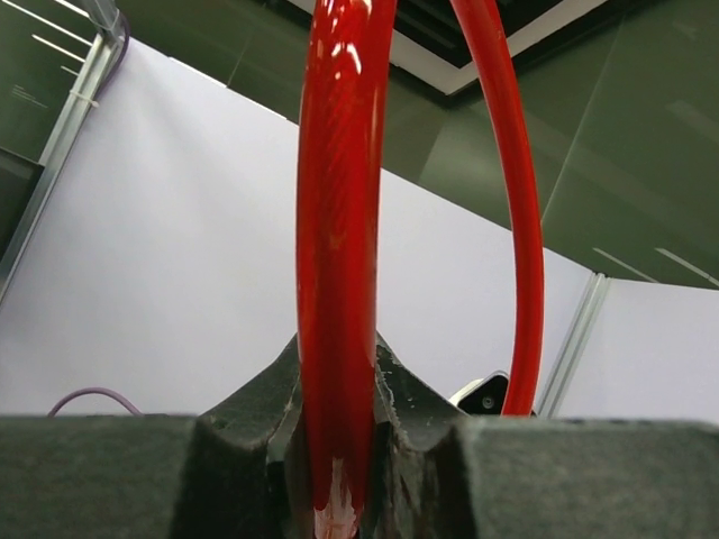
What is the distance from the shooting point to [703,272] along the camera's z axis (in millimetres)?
1177

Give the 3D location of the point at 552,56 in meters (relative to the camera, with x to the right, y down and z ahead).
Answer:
(0.756, -0.837, 1.934)

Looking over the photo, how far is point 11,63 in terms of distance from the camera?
2.214 meters

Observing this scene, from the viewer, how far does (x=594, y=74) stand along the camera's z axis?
1.674 meters

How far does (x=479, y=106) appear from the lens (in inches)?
96.99

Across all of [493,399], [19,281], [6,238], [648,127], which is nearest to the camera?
[493,399]

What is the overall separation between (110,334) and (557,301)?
855 millimetres

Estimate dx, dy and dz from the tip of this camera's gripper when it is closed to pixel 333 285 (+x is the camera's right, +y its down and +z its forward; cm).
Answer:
(0.2, -1.7, -6.9)

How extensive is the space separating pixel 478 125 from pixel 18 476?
257.9 centimetres

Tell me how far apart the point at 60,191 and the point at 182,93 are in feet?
0.835

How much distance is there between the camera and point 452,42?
87.80 inches

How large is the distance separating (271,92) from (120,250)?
1.725 m

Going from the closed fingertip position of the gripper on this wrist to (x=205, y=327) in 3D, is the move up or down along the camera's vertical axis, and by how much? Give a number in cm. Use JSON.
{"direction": "down", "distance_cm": 8.1}

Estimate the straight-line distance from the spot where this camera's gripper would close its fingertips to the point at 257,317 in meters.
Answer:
0.739

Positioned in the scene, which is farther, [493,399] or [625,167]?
[625,167]

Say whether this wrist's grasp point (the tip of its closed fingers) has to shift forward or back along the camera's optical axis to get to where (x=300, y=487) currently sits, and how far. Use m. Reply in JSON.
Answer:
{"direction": "back", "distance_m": 0.069}

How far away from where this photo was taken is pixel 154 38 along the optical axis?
2172mm

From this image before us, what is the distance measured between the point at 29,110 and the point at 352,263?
9.117 feet

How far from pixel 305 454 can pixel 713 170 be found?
1.510 meters

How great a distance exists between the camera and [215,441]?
40 millimetres

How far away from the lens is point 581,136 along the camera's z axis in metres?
1.658

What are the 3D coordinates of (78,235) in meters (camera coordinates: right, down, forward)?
(-0.459, -0.056, 0.771)

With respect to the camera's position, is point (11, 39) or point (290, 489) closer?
point (290, 489)

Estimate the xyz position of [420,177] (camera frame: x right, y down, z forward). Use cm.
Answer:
(31.2, -47.0, 252.0)

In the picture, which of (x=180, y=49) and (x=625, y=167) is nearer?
(x=625, y=167)

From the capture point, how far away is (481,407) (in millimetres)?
347

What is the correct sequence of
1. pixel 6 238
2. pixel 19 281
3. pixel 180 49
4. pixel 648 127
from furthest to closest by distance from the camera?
1. pixel 180 49
2. pixel 648 127
3. pixel 19 281
4. pixel 6 238
